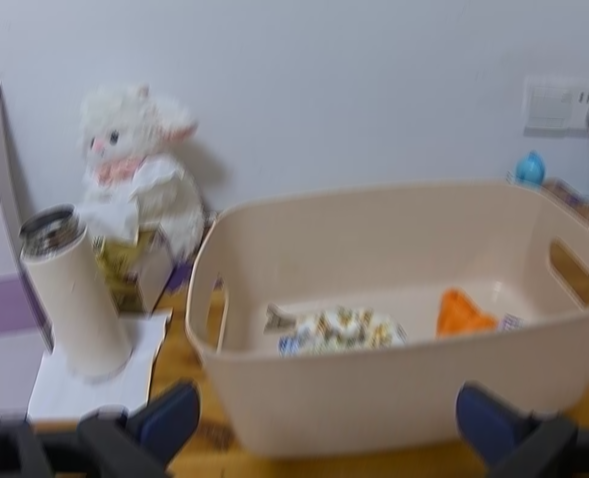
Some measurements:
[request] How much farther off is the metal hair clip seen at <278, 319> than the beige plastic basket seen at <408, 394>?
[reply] ~182mm
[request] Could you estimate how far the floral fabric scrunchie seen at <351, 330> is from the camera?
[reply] ~297mm
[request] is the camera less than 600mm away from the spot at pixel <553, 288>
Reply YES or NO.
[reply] YES
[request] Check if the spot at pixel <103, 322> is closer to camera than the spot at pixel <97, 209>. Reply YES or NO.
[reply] YES
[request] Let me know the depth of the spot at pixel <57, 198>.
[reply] ~638mm
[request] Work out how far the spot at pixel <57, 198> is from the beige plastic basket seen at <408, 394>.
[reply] ~610mm
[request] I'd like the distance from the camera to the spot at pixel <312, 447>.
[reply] ~276mm
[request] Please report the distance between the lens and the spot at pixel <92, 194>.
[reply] ~516mm
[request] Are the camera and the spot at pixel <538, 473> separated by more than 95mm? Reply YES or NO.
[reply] NO
